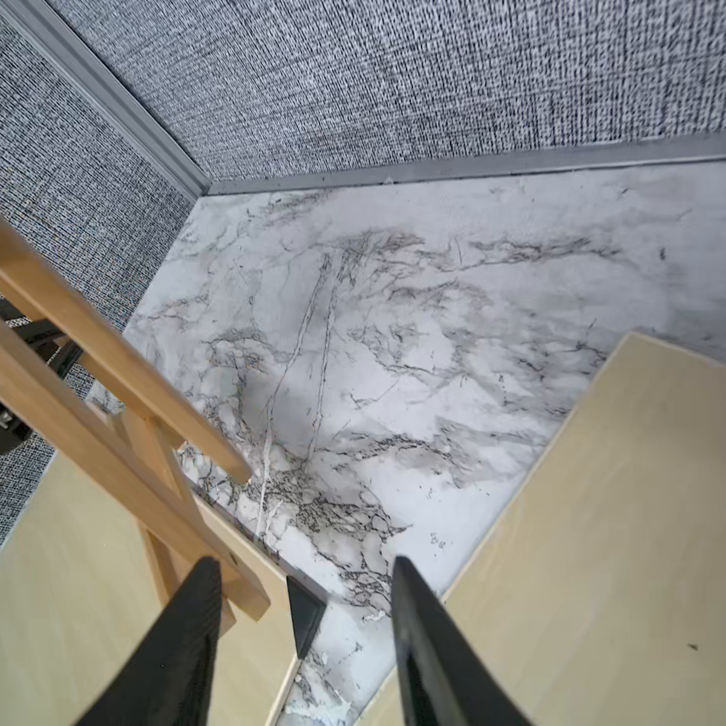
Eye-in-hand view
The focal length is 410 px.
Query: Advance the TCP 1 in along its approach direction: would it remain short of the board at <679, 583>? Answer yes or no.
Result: yes
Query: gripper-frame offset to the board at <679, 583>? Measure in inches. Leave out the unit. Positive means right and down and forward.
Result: [6.9, 3.4, 2.5]
